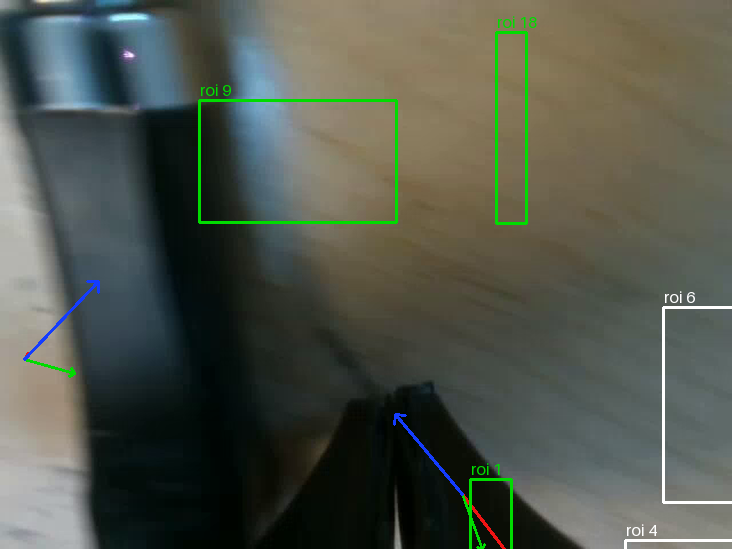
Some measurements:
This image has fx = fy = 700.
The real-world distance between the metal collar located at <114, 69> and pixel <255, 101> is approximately 0.026 meters.
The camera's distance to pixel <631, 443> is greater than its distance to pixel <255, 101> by 0.024 meters.
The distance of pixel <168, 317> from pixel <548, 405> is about 0.070 meters.
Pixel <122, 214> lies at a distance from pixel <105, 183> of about 0.004 meters.
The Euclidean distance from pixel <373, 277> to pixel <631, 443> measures 0.058 meters.
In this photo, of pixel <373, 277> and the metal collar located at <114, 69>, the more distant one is pixel <373, 277>.
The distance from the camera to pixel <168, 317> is 0.094 meters.
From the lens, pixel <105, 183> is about 0.088 meters away.
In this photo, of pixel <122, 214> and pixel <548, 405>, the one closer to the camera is pixel <122, 214>.
